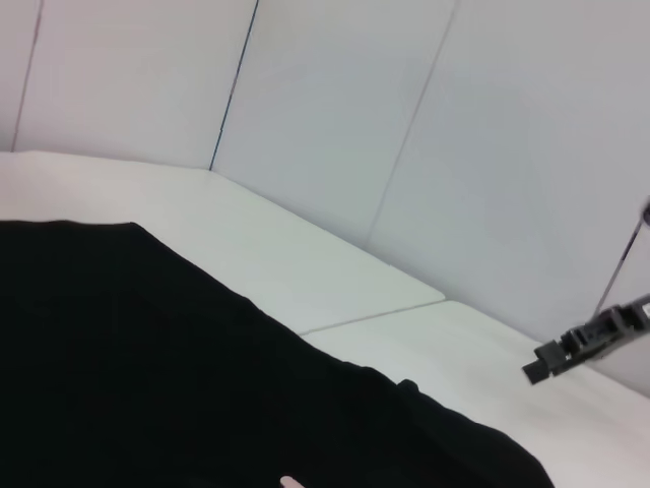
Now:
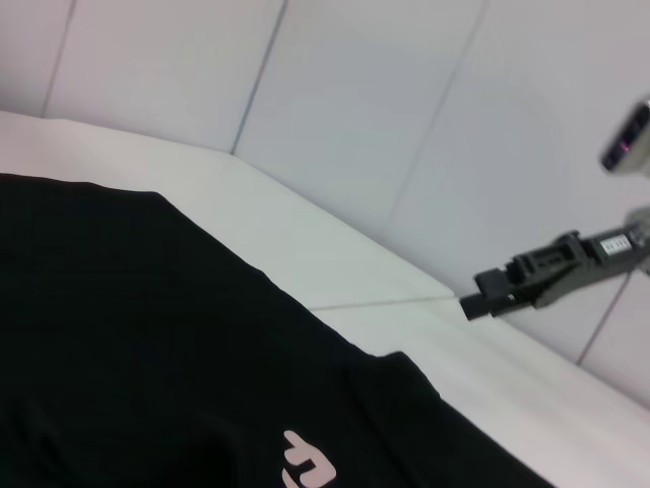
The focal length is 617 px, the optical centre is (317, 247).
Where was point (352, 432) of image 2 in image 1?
[354, 469]
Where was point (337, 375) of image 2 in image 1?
[334, 406]
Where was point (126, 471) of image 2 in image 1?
out of view
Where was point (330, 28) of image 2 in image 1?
[300, 36]
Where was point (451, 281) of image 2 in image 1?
[442, 283]
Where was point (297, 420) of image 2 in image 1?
[295, 463]
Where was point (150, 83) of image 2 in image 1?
[121, 106]
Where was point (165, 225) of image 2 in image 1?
[145, 258]
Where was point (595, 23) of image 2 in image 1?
[567, 15]
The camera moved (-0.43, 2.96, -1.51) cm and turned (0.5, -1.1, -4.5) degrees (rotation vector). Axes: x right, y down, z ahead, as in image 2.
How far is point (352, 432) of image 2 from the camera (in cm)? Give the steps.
Match in image 1: (354, 469)
Lens distortion: small
Corrected for the turn = (354, 469) rotated by (-0.5, 1.1, 4.5) degrees = (348, 478)
Shift in y = 478 − 432 = 46 px
Pixels from centre = 478 − 247 = 231 px
Depth = (focal length × move down − pixels from centre × move ahead) ÷ shift = (617 × 2.96 − 231 × (-1.51)) ÷ 46 = (1826.32 − (-348.81)) ÷ 46 = 2175.13 ÷ 46 = 47.3 cm
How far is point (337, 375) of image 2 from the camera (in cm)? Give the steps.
Match in image 1: (334, 406)
Lens distortion: small
Corrected for the turn = (334, 406) rotated by (-0.5, 1.1, 4.5) degrees = (333, 413)
Shift in y = 413 − 375 = 38 px
Pixels from centre = 413 − 247 = 166 px
Depth = (focal length × move down − pixels from centre × move ahead) ÷ shift = (617 × 2.96 − 166 × (-1.51)) ÷ 38 = (1826.32 − (-250.66)) ÷ 38 = 2076.98 ÷ 38 = 54.7 cm
